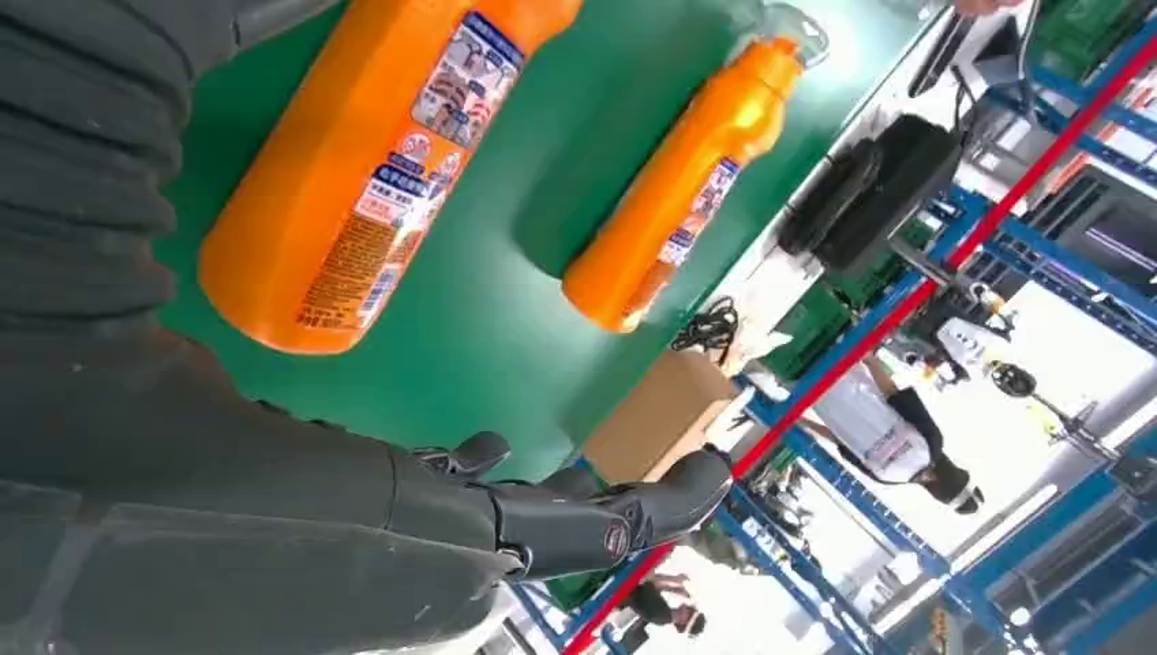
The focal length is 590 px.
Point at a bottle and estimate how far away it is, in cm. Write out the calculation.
Pixel: (729, 126)
Edge pixels: (664, 142), (727, 190)
Apparent span = √((727 − 664)² + (190 − 142)²) = 79 px
True span ≈ 6.6 cm
Depth = focal length × true span ÷ apparent span = 590 × 6.6 ÷ 79 = 49.3 cm
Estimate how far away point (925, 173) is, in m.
0.852
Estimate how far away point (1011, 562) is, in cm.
457.8
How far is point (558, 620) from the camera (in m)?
3.000
